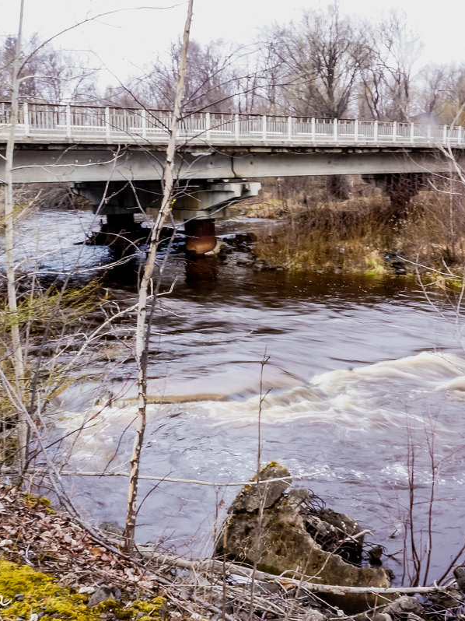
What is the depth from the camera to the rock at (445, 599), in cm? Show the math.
Opposite edges: (431, 601), (462, 595)
True span across the line of sight ≈ 26.0 cm
Span in the image = √((462 − 431)² + (601 − 595)²) = 32 px
Focal length ≈ 610 px
Depth = focal length × true span / span in the image = 610 × 26.0 / 32 = 495.6 cm
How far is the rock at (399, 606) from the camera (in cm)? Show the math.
Opposite edges: (380, 610), (423, 611)
True span across the line of sight ≈ 33.1 cm
Span in the image = √((423 − 380)² + (611 − 610)²) = 43 px
Depth = focal length × true span / span in the image = 610 × 33.1 / 43 = 469.6 cm
